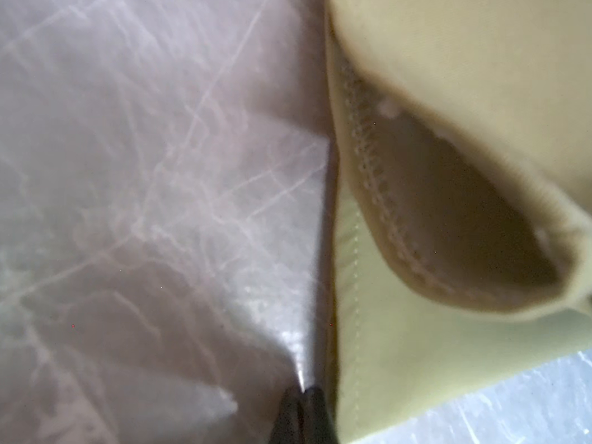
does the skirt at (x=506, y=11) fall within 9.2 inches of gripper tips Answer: yes
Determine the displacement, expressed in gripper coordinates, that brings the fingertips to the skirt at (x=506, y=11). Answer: 2.2 inches right; 3.3 inches up; 2.0 inches forward
